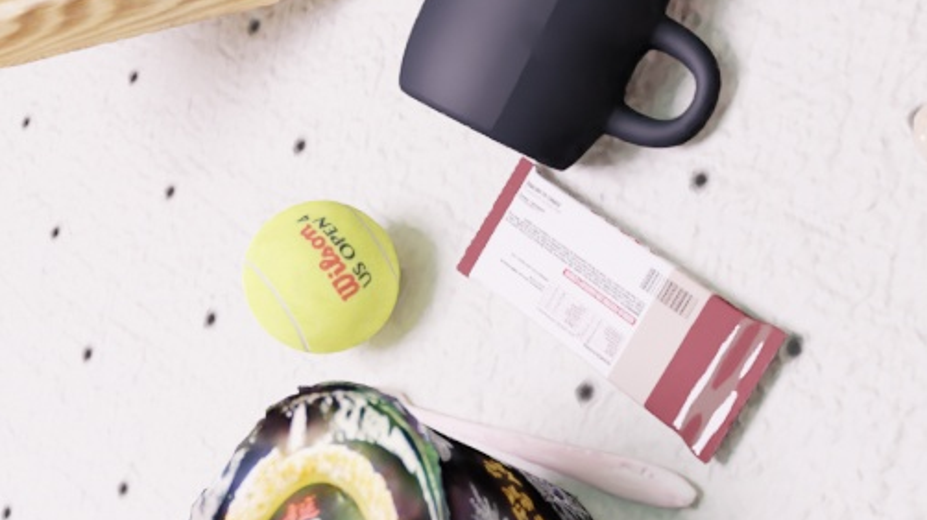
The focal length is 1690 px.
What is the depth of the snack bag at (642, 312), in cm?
65.1
